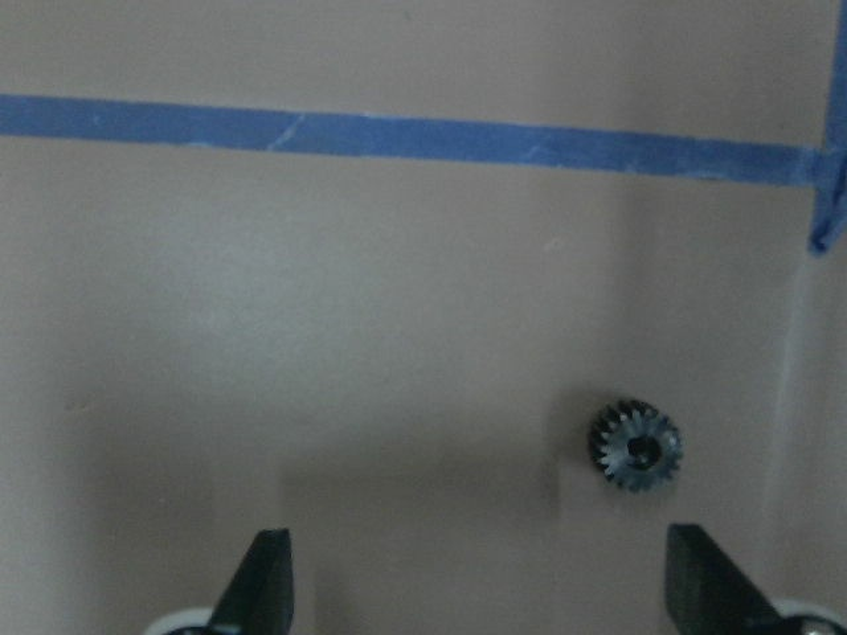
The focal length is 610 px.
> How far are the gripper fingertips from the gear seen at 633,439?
0.049 metres
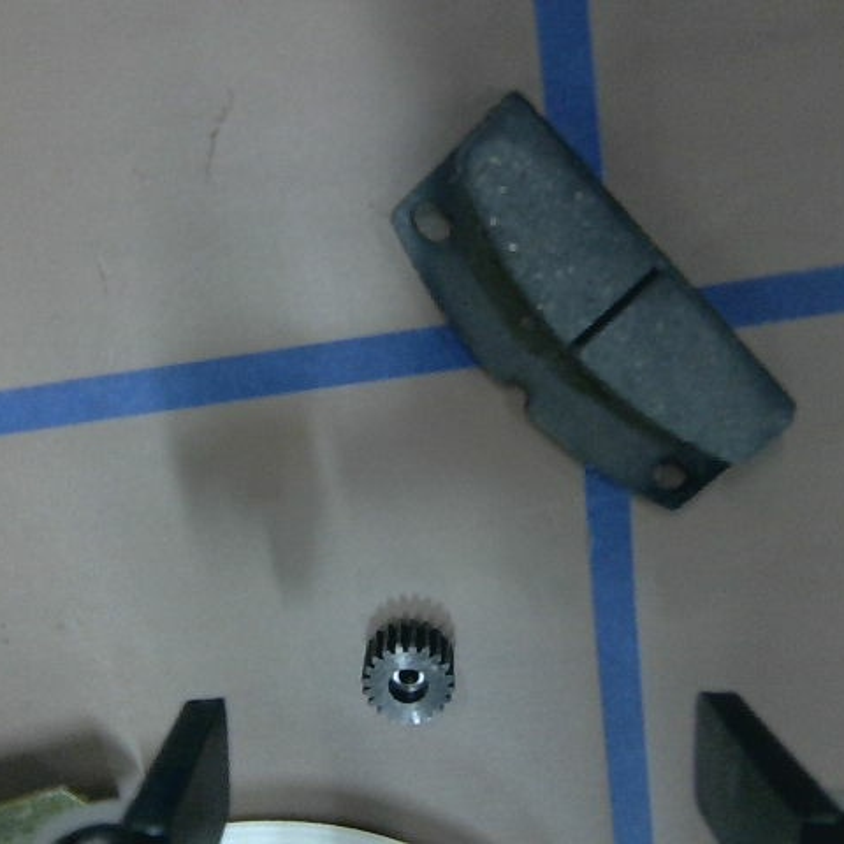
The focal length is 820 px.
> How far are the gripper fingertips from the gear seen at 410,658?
0.029 metres
